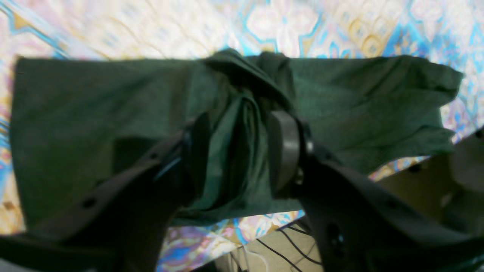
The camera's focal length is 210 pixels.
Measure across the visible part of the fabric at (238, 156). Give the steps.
Physical span: about 15.3 cm
Edge pixels: (233, 50), (241, 216)
Span in pixels = sqrt((241 - 233)^2 + (216 - 50)^2) = 166 px
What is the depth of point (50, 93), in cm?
15.1
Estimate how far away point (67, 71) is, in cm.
15.3
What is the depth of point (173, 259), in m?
0.200
